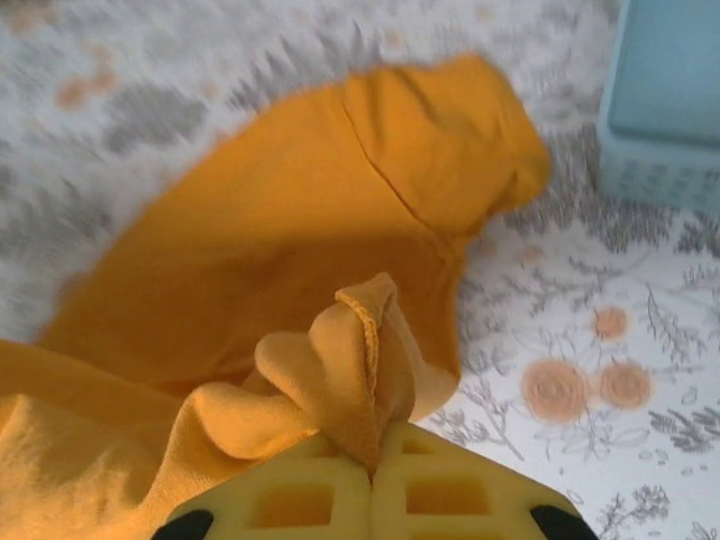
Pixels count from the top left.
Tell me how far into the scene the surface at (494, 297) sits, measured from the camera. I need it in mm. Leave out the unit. 349
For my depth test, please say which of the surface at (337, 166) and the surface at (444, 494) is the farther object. surface at (337, 166)
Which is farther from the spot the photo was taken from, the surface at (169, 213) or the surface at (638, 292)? surface at (169, 213)
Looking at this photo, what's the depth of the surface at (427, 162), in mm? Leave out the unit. 375
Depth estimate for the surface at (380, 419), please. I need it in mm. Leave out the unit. 88
